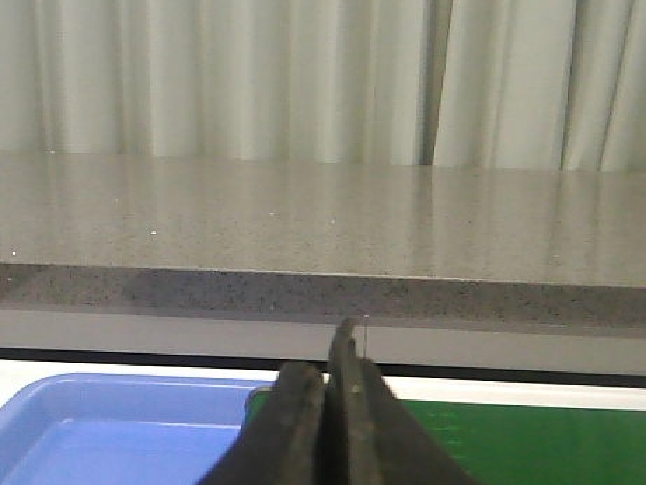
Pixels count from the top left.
Q: How far off is the spot at (590, 133) from whoever took this picture?
A: 0.285 metres
B: 0.568 metres
C: 0.142 metres
D: 1.135 metres
A: D
Q: Along the viewing direction, how far away is the spot at (449, 159)?
A: 0.659 metres
B: 1.149 metres
A: B
Q: Which is closer to the camera if you compare the spot at (25, 82) and the spot at (67, 353)?
A: the spot at (25, 82)
B: the spot at (67, 353)
A: B
Q: Which is nearest the camera out of the spot at (341, 461) and the spot at (56, 114)?
A: the spot at (56, 114)
B: the spot at (341, 461)
A: B
Q: Distance between the spot at (449, 159) and the spot at (56, 114) please
A: 0.651 metres
B: 1.258 metres
A: A
Q: Range to the spot at (381, 142)?
A: 1.149 metres
B: 0.523 metres
A: A
